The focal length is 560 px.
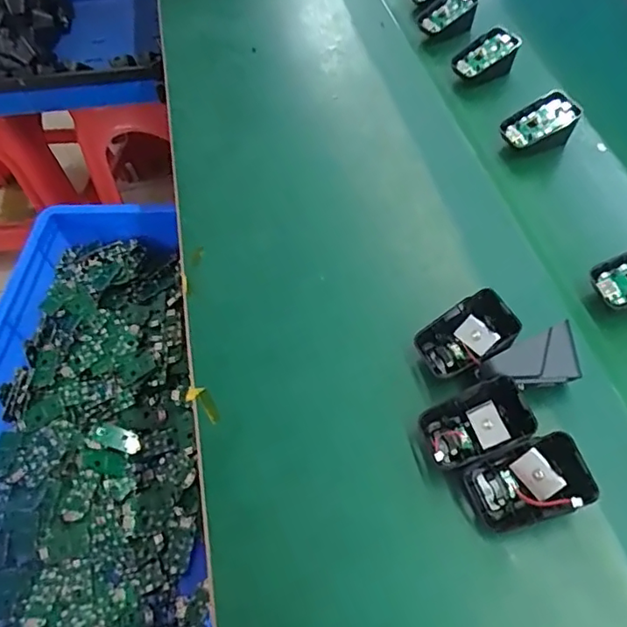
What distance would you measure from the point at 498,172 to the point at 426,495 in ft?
1.110

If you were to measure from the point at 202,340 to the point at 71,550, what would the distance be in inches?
16.71

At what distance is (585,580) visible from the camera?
0.327m

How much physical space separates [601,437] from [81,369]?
706 millimetres

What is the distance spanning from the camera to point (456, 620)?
32.5 centimetres

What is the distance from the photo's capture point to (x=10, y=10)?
1.184 m

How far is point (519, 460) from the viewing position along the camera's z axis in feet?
1.159

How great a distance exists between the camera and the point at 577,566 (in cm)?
33.2

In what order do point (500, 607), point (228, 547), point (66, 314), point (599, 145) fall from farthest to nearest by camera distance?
point (66, 314) → point (599, 145) → point (228, 547) → point (500, 607)

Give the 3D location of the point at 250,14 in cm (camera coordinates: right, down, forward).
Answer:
(-8.9, -42.5, 77.2)

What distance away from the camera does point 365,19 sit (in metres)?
0.726

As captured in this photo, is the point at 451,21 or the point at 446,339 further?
the point at 451,21

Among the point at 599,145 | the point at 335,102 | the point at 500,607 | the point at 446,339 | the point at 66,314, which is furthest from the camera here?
the point at 66,314

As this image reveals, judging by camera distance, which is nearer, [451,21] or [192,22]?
[451,21]

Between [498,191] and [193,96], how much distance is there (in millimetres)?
356

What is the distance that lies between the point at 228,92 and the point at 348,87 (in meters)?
0.137

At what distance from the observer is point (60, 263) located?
951 mm

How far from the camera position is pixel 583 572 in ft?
1.081

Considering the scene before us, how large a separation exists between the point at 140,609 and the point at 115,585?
0.149ft

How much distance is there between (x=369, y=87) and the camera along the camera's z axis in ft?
2.039

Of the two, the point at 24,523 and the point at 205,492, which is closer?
the point at 205,492

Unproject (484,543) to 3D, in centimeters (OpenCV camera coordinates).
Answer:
(10.5, 14.0, 34.6)

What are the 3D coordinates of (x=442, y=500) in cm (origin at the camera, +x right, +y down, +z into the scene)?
(8.4, 12.1, 36.8)
